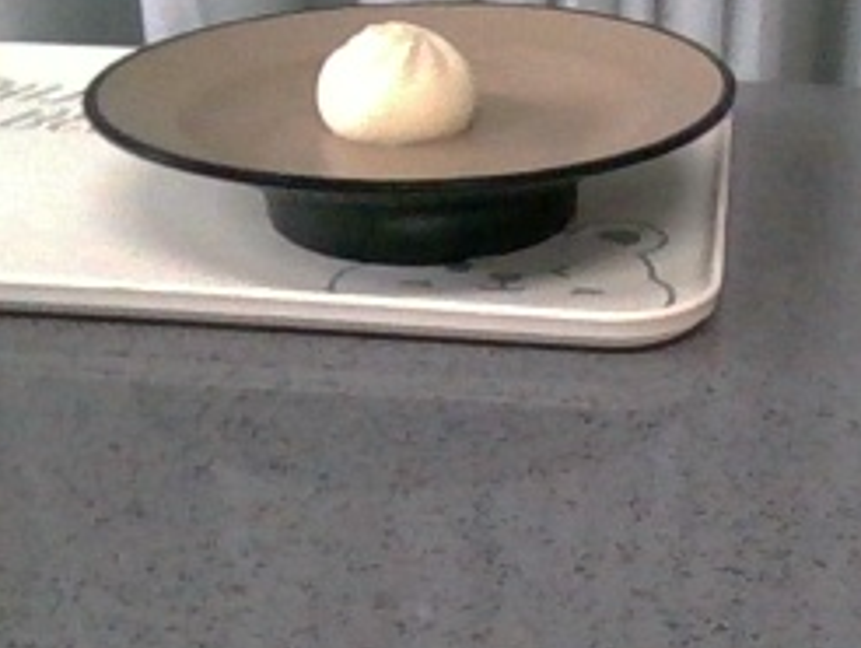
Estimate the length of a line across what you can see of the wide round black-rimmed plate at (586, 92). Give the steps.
True size ≈ 19.4 cm
Opposite edges: (103, 133), (701, 133)
Size in the image = 701 − 103 = 598 px
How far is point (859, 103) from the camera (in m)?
0.690
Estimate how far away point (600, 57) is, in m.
0.559
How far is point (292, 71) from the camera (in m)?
0.550
